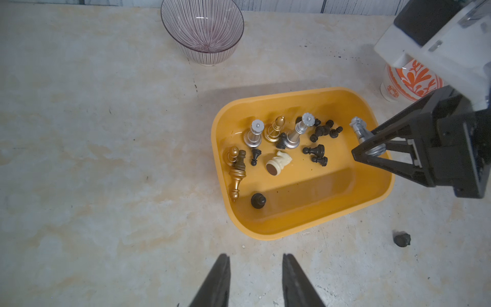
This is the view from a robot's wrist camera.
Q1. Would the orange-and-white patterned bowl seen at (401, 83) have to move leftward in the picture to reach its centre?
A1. yes

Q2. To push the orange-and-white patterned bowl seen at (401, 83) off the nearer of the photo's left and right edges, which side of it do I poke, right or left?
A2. left

